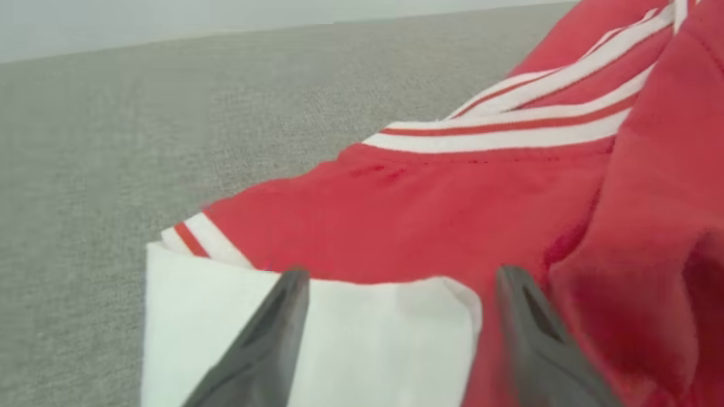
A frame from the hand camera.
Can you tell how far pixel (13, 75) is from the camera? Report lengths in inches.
11.5
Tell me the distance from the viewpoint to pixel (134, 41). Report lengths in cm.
51.2
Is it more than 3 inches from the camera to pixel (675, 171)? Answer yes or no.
Yes
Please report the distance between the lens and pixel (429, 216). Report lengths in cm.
14.3
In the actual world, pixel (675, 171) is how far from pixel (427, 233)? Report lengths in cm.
7.3
